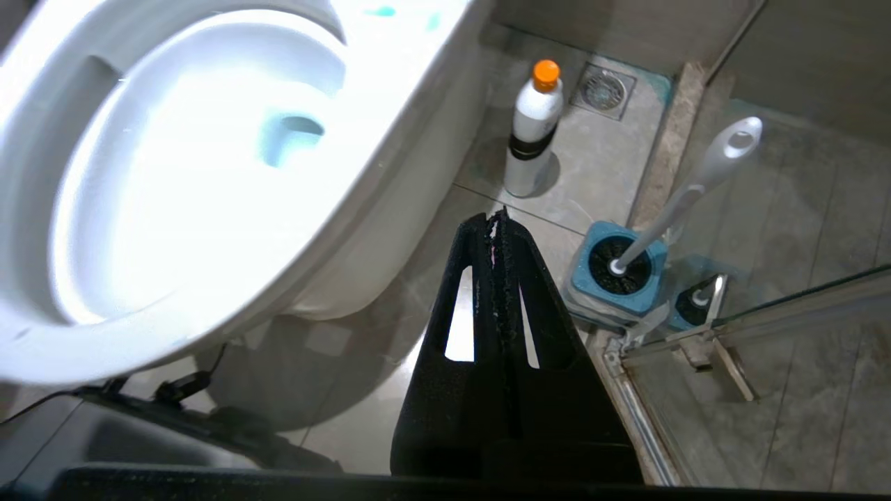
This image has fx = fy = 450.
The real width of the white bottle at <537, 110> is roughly 6.1 centimetres.
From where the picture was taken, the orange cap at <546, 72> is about 55.3 centimetres away.
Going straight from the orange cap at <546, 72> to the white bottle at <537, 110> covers 4.7 centimetres.
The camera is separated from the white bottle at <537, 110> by 57.8 centimetres.
